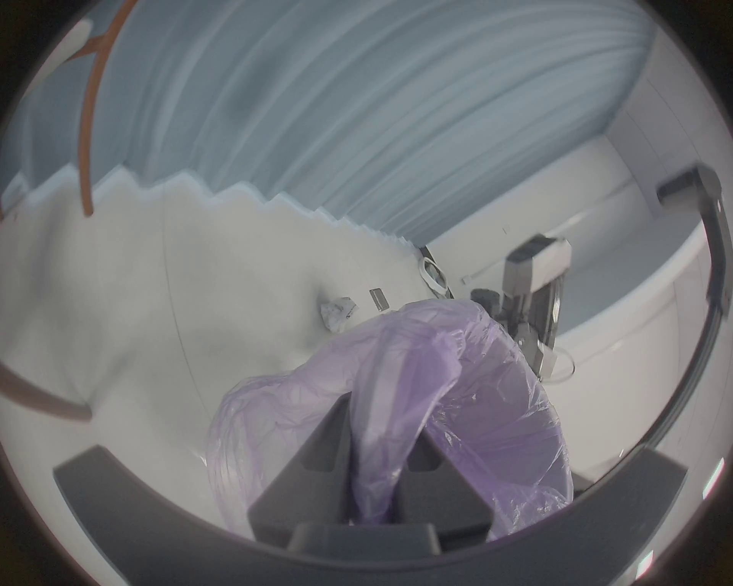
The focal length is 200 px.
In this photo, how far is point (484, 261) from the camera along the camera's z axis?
1.992m

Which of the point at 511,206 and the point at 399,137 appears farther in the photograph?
the point at 511,206

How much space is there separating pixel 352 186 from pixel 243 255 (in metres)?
0.590

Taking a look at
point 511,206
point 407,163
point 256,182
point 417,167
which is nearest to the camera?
point 256,182

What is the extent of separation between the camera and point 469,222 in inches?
77.74

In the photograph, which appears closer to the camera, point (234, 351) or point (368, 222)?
point (234, 351)

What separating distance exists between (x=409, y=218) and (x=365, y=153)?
78.8 centimetres

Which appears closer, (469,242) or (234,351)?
(234,351)

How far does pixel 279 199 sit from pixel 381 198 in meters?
0.553

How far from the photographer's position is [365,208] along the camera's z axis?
1075 mm

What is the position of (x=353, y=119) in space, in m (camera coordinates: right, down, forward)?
(-0.044, -0.601, 0.547)

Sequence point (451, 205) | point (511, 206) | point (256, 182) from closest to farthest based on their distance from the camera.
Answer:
point (256, 182) < point (451, 205) < point (511, 206)

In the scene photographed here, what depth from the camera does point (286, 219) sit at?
28.55 inches

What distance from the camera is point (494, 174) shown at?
3.977 feet

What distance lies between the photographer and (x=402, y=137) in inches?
26.47

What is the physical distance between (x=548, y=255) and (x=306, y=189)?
2.700 feet

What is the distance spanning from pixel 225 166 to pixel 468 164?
1228 mm

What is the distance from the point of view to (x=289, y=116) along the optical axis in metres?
0.442

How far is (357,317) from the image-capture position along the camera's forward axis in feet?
2.663

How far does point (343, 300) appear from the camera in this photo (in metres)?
0.659

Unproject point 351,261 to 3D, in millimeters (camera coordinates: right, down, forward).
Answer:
(-72, -159, 963)

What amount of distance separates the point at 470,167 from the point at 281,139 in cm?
110.0

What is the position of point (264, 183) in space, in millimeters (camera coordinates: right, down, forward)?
(-361, -390, 600)
